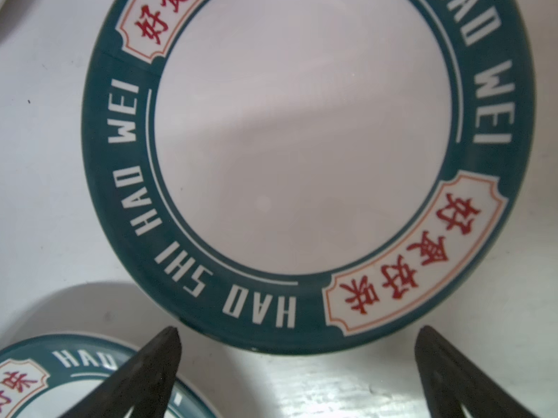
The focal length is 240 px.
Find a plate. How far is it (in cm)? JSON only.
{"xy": [308, 133], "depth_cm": 10.6}
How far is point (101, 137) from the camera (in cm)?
10.9
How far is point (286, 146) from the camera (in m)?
0.11
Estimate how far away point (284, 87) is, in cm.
10.8
